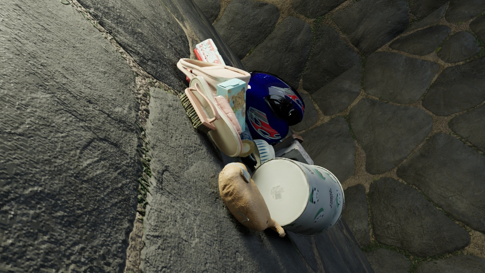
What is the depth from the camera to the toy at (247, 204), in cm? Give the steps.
Edges: (236, 162), (281, 237)
True size across the view ≈ 20.7 cm
Size in pixels = √((281 - 236)² + (237 - 162)²) = 87 px
Focal length ≈ 350 px
Distance from the camera = focal length × true size / size in pixels = 350 × 20.7 / 87 = 83.3 cm
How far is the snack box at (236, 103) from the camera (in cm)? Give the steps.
Edges: (243, 80), (243, 131)
True size across the view ≈ 15.4 cm
Size in pixels = 131 - 80 = 51 px
Distance from the camera = focal length × true size / size in pixels = 350 × 15.4 / 51 = 105.7 cm
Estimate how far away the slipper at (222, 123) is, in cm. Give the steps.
Edges: (191, 79), (238, 156)
True size across the view ≈ 26.2 cm
Size in pixels = √((238 - 191)² + (156 - 79)²) = 90 px
Distance from the camera = focal length × true size / size in pixels = 350 × 26.2 / 90 = 101.9 cm
